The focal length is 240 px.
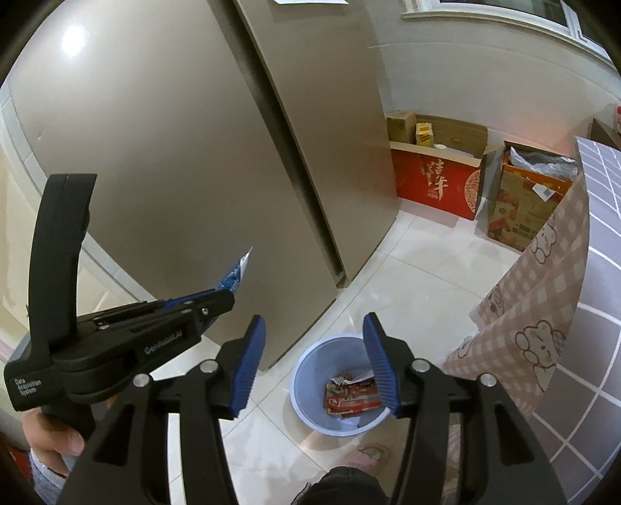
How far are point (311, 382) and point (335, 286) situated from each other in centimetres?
37.5

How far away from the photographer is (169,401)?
6.0cm

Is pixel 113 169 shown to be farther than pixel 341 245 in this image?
No

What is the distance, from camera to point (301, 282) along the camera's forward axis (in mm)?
721

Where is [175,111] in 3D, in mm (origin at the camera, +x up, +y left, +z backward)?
(245, 223, -293)

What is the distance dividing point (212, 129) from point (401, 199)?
1074mm

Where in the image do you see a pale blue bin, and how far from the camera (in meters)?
(341, 382), 0.649 meters

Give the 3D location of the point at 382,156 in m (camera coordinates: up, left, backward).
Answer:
(0.386, -0.268, -0.808)

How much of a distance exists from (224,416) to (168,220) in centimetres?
39.5

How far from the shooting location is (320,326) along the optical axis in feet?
2.913

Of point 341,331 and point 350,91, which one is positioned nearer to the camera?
point 350,91

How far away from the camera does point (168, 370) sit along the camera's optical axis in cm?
93.0

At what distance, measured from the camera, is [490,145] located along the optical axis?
77.8cm

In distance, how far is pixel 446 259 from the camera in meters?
0.884

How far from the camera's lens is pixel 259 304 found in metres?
0.629

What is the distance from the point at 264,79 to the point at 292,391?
700 mm

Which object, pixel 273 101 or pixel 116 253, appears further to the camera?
pixel 273 101

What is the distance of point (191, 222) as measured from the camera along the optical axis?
0.401 m
